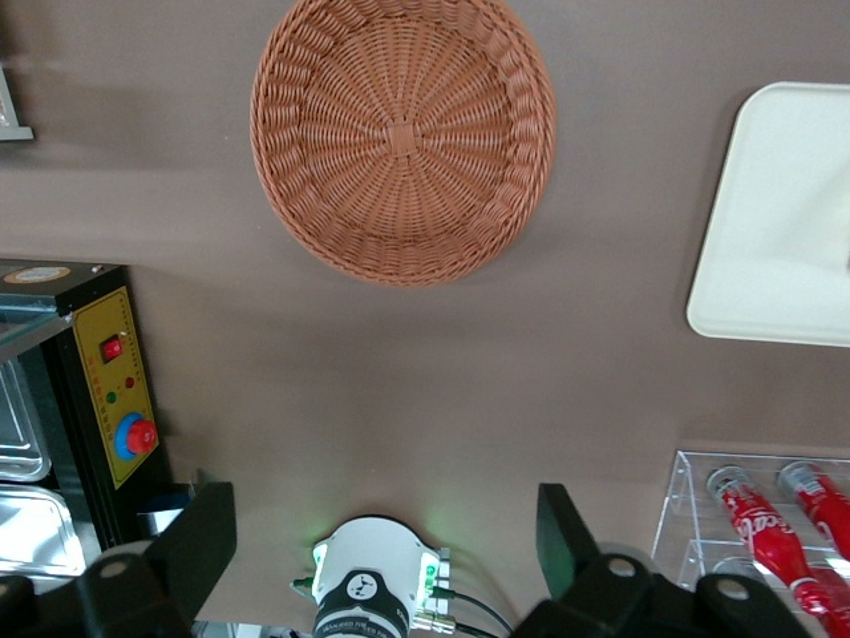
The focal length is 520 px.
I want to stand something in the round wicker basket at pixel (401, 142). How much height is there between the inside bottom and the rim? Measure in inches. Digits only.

1.7

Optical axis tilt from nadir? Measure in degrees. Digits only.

23

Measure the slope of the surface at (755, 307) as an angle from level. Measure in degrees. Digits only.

1

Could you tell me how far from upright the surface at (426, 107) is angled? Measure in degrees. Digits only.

89

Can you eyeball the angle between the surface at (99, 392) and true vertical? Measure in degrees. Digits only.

1

